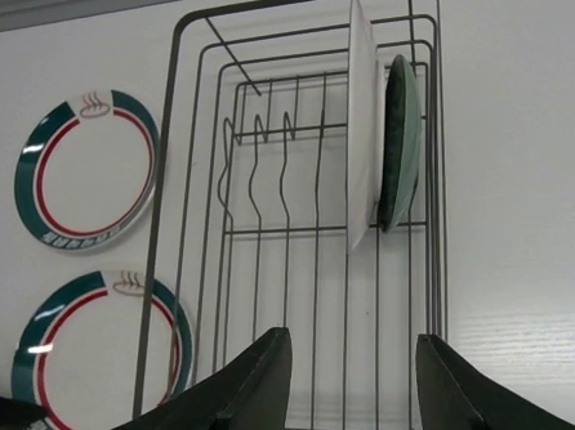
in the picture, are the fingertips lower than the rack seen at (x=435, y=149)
Yes.
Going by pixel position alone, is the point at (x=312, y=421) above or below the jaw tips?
In the shot, the point at (x=312, y=421) is below the jaw tips.
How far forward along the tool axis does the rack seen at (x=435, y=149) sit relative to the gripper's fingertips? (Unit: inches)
13.4in along the approach axis.
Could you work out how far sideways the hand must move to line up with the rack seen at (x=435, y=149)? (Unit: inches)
Estimate: 3.2in to the right.
